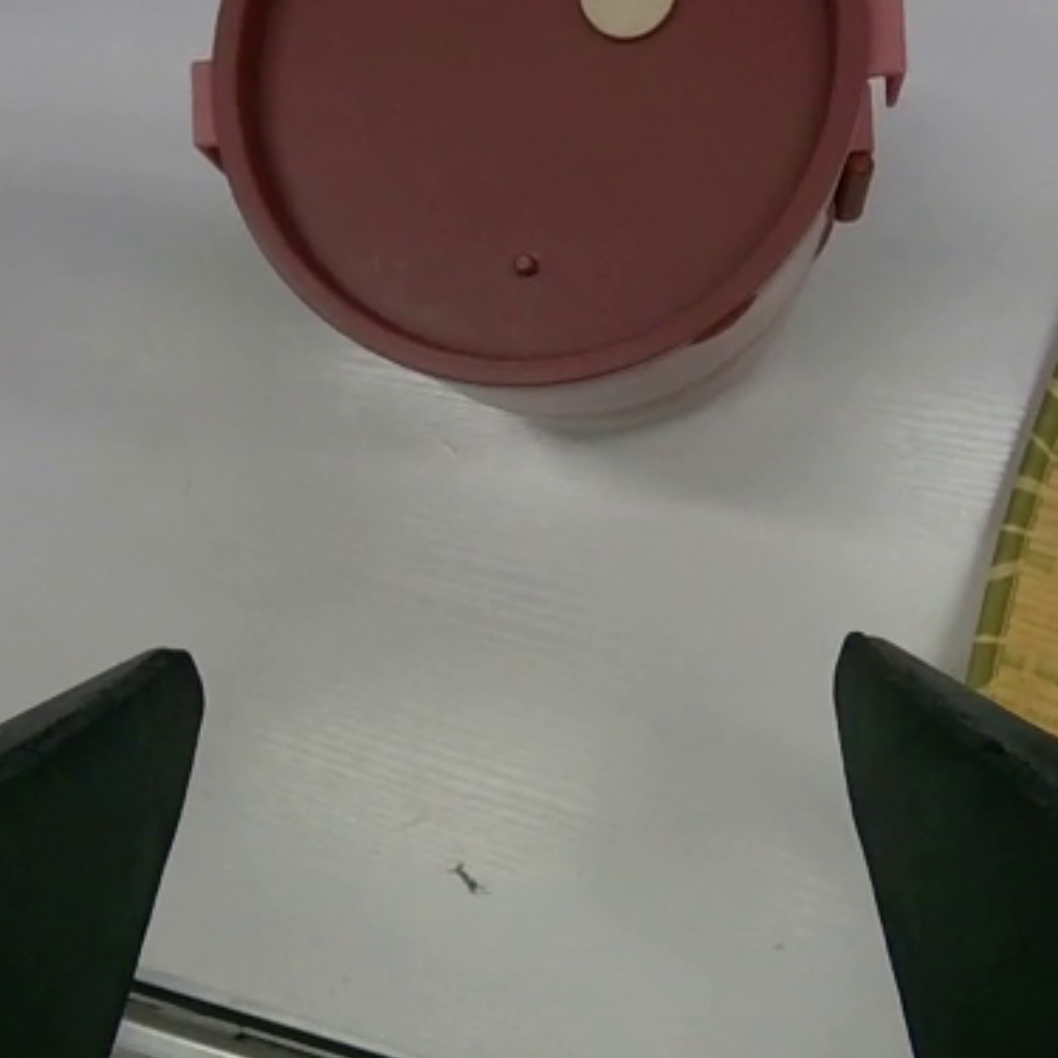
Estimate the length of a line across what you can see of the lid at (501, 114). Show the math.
Actual span ≈ 14.2 cm
Edge pixels: (215, 114), (856, 114)
Apparent span = 856 - 215 = 641 px
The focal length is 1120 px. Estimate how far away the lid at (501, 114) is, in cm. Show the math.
Distance = focal length · actual span / apparent span = 1120 · 14.2 / 641 = 24.8 cm
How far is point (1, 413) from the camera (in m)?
0.444
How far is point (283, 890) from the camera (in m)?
0.423
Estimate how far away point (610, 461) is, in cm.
40.3
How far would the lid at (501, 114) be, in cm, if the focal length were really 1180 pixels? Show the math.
Distance = focal length · actual span / apparent span = 1180 · 14.2 / 641 = 26.1 cm
